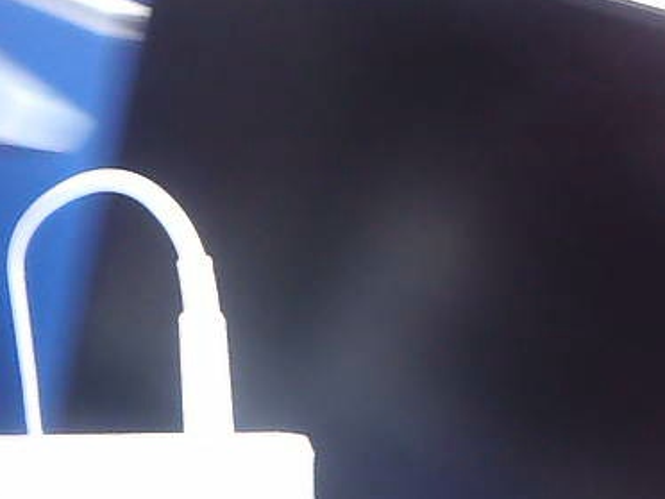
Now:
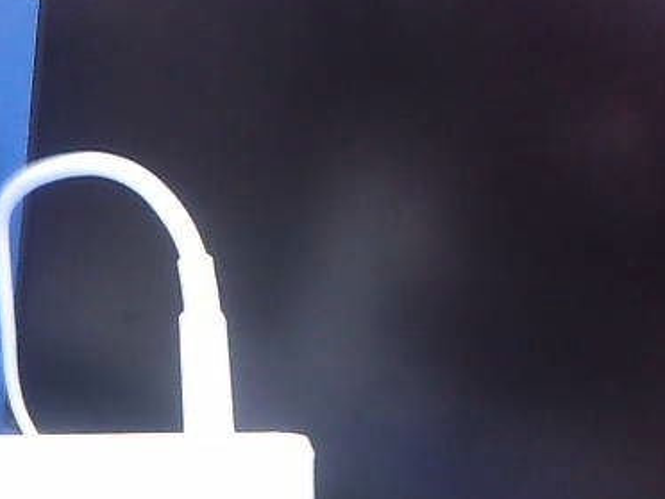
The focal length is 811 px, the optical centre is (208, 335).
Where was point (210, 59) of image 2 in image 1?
[262, 137]
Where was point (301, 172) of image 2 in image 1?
[339, 247]
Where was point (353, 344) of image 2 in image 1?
[376, 406]
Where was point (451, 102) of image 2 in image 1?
[480, 202]
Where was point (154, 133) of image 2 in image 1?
[206, 195]
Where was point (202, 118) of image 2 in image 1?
[252, 188]
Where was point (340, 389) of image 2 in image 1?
[362, 444]
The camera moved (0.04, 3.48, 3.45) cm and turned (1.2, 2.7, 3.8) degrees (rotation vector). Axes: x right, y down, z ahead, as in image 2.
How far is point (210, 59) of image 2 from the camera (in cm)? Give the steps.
In image 1: (262, 137)
Lens distortion: small
Without the rotation = (262, 137) rotated by (-1.2, -2.7, -3.8) degrees = (211, 153)
Shift in y = 153 - 59 = 94 px
Pixels from centre = 153 - 335 = -182 px
Depth = (focal length × move down - pixels from centre × move ahead) / shift = (811 × 3.48 - (-182) × 3.45) / 94 = (2822.28 - (-627.9)) / 94 = 3450.18 / 94 = 36.7 cm
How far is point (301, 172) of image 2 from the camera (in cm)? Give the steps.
In image 1: (339, 247)
Lens distortion: small
Without the rotation = (339, 247) rotated by (-1.2, -2.7, -3.8) degrees = (294, 257)
Shift in y = 257 - 172 = 85 px
Pixels from centre = 257 - 335 = -78 px
Depth = (focal length × move down - pixels from centre × move ahead) / shift = (811 × 3.48 - (-78) × 3.45) / 85 = (2822.28 - (-269.1)) / 85 = 3091.38 / 85 = 36.4 cm
